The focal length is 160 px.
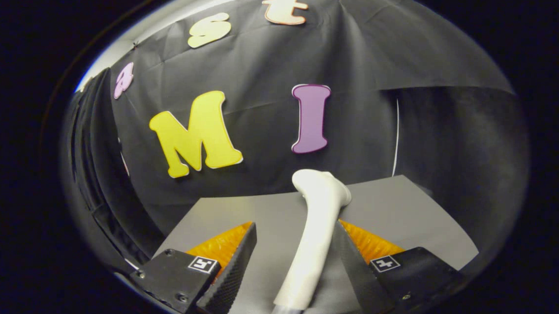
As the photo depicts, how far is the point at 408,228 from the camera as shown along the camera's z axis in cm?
14.6

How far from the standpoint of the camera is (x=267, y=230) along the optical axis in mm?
228

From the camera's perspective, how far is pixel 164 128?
1.573ft

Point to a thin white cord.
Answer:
(397, 135)

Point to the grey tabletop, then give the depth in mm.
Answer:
[411,214], 168 mm

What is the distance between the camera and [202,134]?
52.1cm

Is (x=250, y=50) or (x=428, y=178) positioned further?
(x=250, y=50)

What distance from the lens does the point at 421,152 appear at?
369 mm

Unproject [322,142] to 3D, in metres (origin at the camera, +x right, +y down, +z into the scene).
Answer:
(0.157, -0.063, 0.566)

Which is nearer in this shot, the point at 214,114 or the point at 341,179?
the point at 214,114

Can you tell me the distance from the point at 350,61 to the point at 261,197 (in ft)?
1.918

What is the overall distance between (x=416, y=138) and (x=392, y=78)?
248 mm

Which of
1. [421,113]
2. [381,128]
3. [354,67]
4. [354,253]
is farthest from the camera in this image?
[381,128]

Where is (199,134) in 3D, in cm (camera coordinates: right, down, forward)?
(-29.2, -9.5, 51.8)

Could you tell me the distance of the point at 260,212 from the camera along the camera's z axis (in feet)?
0.923

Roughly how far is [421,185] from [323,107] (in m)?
0.491

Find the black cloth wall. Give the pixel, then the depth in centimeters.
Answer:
(273, 81), 48.5 centimeters

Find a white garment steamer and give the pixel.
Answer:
[317,219]

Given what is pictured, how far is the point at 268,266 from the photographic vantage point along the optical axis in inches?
6.07

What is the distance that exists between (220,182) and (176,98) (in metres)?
0.426

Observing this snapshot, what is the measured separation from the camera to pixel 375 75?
40.4cm
